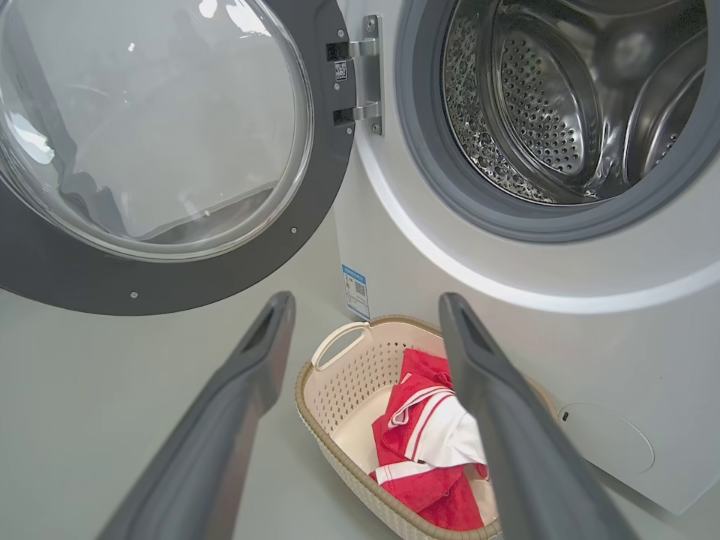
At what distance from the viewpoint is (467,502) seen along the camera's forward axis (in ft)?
1.424

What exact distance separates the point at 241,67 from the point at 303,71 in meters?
0.069

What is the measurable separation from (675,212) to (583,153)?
0.424m

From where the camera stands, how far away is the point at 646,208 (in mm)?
335

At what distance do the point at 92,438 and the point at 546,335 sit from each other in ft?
2.329

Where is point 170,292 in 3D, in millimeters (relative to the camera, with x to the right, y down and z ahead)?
(-224, 25, 428)

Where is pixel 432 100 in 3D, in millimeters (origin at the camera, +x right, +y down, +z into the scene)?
(93, -223, 499)

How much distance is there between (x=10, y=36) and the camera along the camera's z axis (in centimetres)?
27.0

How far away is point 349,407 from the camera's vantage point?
57.4cm

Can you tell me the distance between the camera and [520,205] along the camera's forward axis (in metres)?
0.453

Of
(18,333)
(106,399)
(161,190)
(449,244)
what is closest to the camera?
(161,190)

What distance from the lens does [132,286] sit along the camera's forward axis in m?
0.400

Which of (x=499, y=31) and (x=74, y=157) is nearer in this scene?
(x=74, y=157)

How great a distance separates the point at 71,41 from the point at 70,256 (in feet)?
0.616

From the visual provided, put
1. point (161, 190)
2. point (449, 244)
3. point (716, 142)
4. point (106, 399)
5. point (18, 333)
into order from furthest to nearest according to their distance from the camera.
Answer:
point (18, 333) → point (106, 399) → point (449, 244) → point (161, 190) → point (716, 142)

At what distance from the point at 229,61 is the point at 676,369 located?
0.531m

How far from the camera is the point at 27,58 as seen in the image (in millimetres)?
280

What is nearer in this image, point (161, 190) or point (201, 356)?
point (161, 190)

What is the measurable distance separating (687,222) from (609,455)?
12.31 inches

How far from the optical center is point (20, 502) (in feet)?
1.586

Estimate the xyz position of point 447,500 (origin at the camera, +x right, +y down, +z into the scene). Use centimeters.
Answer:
(10.7, 28.2, 43.4)

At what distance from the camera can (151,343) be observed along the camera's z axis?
76.5 cm

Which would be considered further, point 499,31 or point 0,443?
point 499,31
